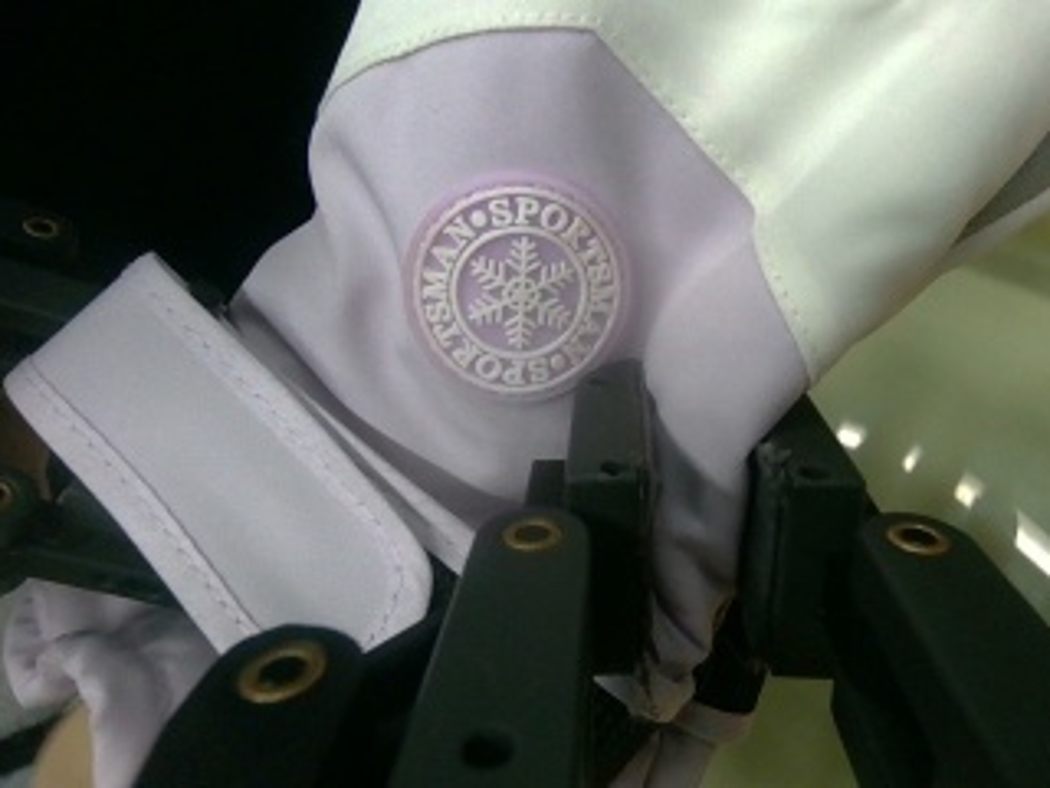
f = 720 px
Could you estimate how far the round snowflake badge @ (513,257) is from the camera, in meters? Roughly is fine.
Around 0.09m.

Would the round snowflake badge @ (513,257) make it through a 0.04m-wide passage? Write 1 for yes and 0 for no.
1

